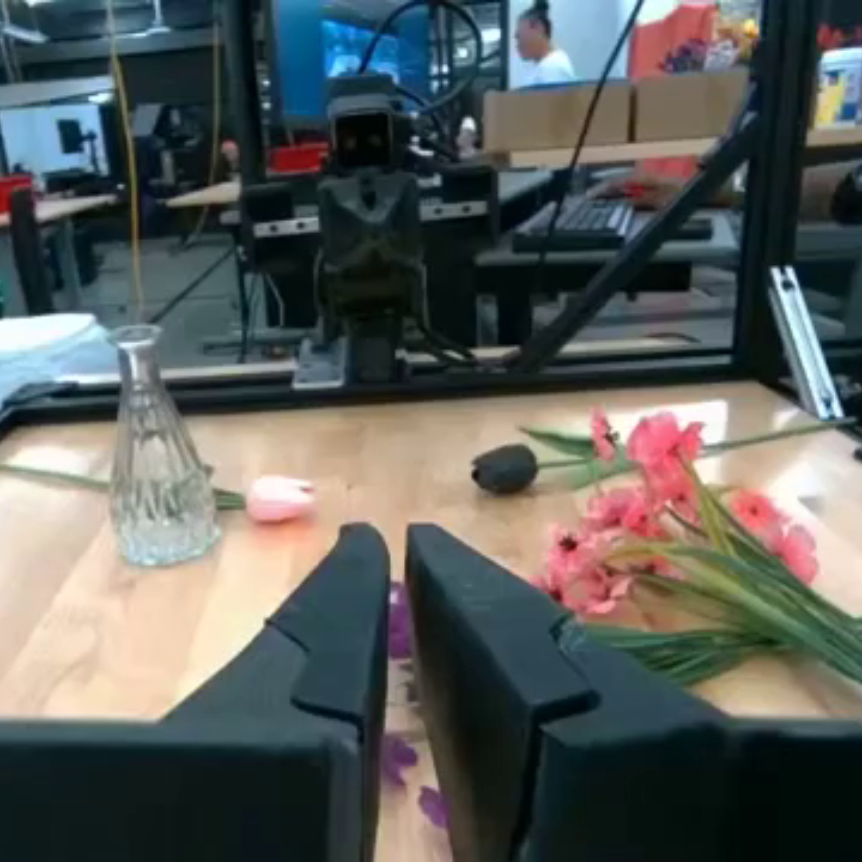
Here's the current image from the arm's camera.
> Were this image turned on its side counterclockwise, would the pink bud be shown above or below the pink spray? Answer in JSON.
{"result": "below"}
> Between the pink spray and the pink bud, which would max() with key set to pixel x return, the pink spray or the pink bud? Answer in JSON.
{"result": "the pink spray"}
